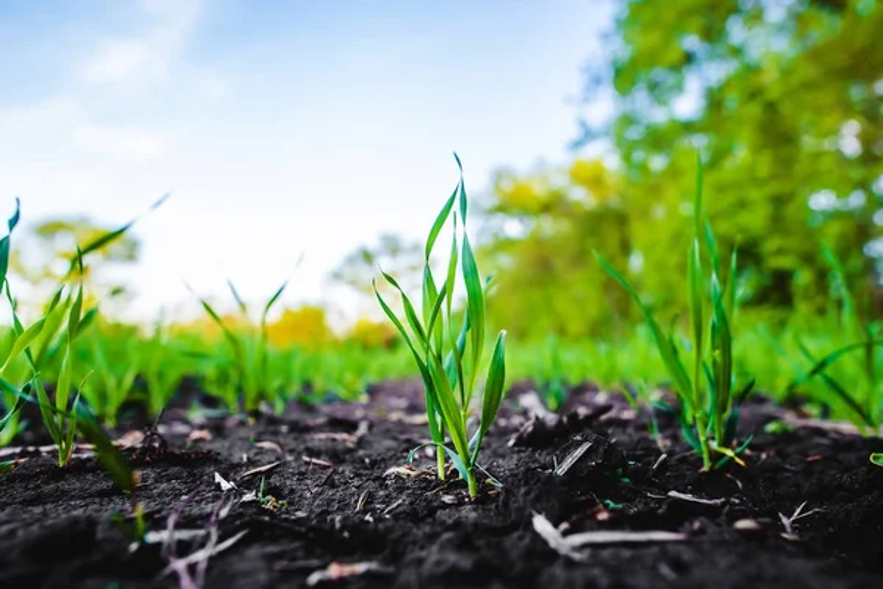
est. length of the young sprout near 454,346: 150 millimeters
